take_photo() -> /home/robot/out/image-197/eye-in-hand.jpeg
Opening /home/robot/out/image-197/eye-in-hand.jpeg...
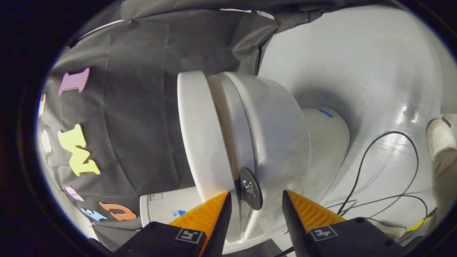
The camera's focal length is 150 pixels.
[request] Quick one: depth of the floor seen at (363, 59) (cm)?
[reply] The camera is 26.1 cm from the floor seen at (363, 59).
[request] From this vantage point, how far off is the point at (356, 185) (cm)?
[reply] Around 31.3 cm.
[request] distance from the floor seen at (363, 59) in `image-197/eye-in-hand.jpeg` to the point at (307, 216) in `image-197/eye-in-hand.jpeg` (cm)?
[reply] Just about 52.5 cm.
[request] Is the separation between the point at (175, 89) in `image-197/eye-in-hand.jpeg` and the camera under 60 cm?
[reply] nope
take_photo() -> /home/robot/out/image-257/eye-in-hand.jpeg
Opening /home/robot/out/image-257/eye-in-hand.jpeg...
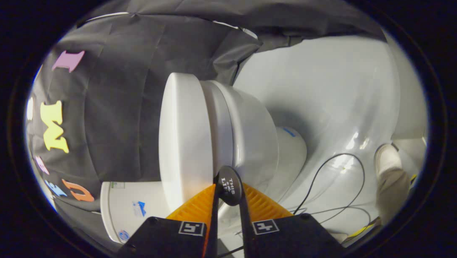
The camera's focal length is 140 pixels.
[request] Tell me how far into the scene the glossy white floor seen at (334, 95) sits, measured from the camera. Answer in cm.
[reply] The depth is 36.4 cm.
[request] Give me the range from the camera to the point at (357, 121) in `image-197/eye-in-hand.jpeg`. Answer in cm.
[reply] Approximately 32.9 cm.
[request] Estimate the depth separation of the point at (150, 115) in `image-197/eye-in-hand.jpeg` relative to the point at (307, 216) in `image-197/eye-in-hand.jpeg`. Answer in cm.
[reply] The point at (150, 115) in `image-197/eye-in-hand.jpeg` is farther by 74.0 cm.
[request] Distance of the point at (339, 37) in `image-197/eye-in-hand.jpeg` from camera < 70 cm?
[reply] yep
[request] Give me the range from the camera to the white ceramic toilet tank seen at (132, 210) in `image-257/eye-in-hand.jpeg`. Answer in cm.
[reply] Approximately 30.1 cm.
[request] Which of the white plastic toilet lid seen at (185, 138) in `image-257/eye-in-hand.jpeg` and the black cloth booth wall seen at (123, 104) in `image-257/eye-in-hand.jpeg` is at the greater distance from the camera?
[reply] The black cloth booth wall.
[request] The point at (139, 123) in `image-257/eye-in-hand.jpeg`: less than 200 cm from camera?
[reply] yep
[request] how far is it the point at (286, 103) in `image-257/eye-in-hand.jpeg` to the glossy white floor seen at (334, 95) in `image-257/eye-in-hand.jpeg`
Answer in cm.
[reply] Approximately 22.5 cm.
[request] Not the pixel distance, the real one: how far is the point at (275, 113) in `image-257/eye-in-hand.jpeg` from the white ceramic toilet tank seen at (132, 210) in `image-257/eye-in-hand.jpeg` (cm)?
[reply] approx 75.9 cm
